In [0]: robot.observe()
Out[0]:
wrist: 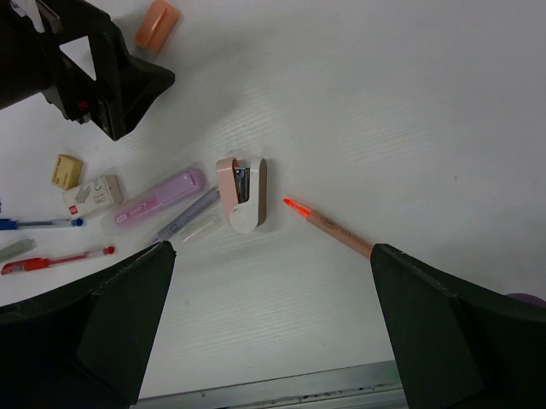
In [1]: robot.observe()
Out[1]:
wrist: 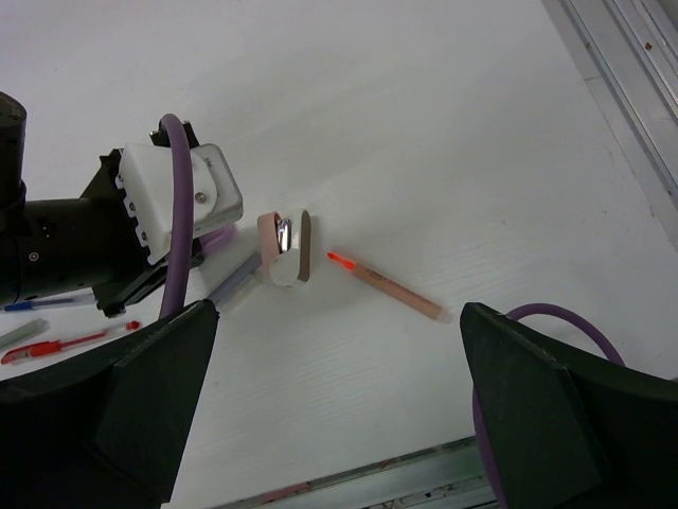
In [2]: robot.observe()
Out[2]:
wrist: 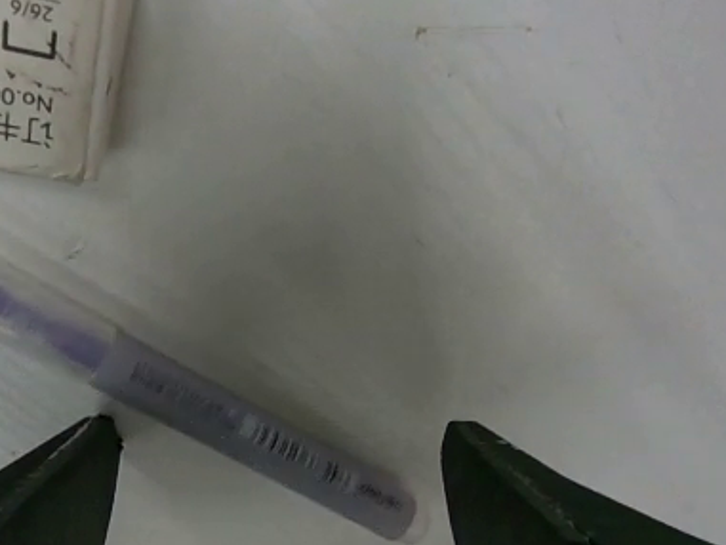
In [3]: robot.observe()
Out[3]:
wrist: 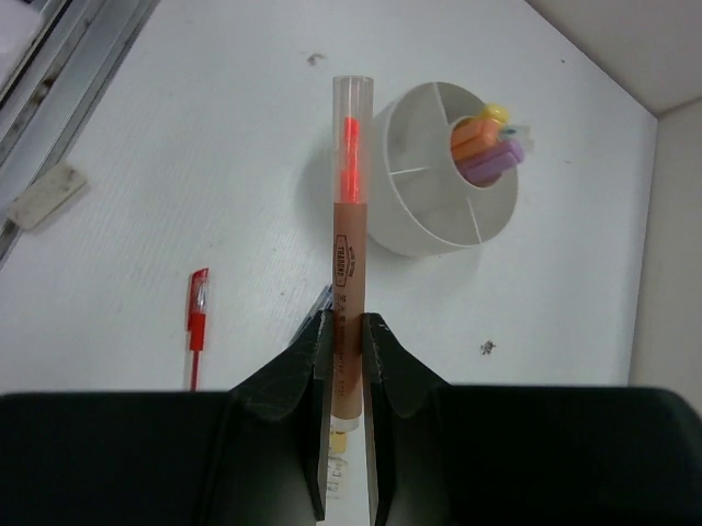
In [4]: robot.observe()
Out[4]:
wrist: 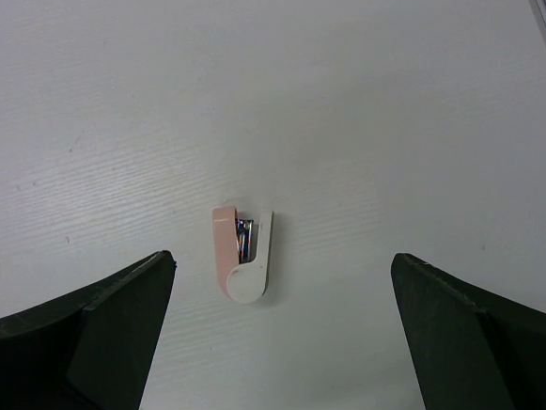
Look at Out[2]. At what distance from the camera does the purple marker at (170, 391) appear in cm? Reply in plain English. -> The range from the camera to the purple marker at (170, 391) is 13.8 centimeters.
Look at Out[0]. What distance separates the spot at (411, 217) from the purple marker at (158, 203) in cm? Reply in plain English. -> The spot at (411, 217) and the purple marker at (158, 203) are 22.6 centimeters apart.
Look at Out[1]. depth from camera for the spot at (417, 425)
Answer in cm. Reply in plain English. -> The distance from the camera to the spot at (417, 425) is 31.0 centimeters.
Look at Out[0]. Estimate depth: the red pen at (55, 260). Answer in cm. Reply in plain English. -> The camera depth at the red pen at (55, 260) is 36.6 centimeters.
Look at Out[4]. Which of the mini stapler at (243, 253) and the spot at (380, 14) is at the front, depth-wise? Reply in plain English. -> Depth-wise, of the mini stapler at (243, 253) and the spot at (380, 14), the nearer is the mini stapler at (243, 253).
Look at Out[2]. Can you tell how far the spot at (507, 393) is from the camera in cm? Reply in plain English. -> The camera sees the spot at (507, 393) at a depth of 15.7 centimeters.
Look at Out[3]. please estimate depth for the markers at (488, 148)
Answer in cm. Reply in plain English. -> Seen from the camera, the markers at (488, 148) lie at a depth of 32.5 centimeters.
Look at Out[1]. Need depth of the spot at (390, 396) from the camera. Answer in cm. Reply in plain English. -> The spot at (390, 396) lies at roughly 31.8 centimeters from the camera.
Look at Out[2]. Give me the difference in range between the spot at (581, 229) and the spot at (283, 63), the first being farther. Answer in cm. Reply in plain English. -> The front-to-back separation from the spot at (283, 63) back to the spot at (581, 229) is 2.4 centimeters.
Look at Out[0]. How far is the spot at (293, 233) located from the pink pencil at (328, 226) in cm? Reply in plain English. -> A straight line from the spot at (293, 233) to the pink pencil at (328, 226) would be 3.4 centimeters long.
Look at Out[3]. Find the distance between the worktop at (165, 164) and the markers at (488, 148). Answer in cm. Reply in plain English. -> Between the worktop at (165, 164) and the markers at (488, 148), the distance is 25.6 centimeters.
